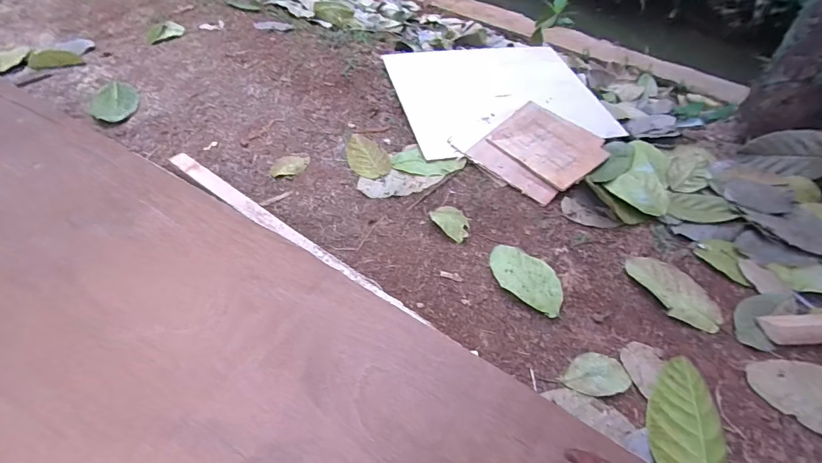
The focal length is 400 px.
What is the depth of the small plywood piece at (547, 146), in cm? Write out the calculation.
Edges: (509, 117), (590, 172)
Actual size ~ 25.7 cm
Size in pixels = sqrt((590 - 509)**2 + (172 - 117)**2) = 98 px
Depth = focal length * actual size / size in pixels = 400 * 25.7 / 98 = 104.9 cm
